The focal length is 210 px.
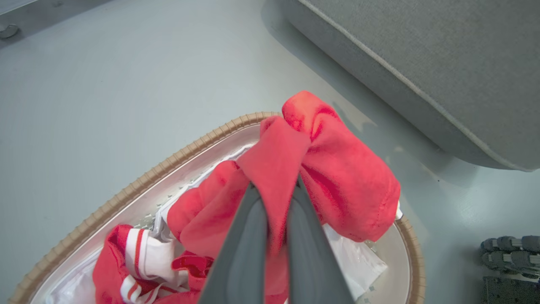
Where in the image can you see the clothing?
(342,177)

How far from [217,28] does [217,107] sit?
0.194 meters

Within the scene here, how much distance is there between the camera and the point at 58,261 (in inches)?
5.17

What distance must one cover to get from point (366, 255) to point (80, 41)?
57.1 cm

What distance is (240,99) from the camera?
1.228 feet

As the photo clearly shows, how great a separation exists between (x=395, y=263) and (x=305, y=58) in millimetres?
392

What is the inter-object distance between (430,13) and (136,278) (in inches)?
15.94

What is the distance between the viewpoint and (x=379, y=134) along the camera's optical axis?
40.1 cm

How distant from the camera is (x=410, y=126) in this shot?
1.381 feet

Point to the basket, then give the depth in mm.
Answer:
[168, 164], 166 mm

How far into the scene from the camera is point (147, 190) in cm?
16.3

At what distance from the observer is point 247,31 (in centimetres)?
44.1

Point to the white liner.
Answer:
(358, 262)

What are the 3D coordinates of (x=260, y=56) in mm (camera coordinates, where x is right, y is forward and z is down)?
(-20, 420, -182)

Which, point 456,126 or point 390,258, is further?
point 456,126

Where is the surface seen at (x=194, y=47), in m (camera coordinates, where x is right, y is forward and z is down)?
(-0.150, 0.399, -0.192)

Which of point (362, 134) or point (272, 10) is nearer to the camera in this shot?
point (362, 134)

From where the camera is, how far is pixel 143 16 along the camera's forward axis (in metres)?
0.406

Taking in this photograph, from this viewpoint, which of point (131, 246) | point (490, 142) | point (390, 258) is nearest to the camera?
point (131, 246)

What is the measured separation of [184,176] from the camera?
0.626 ft
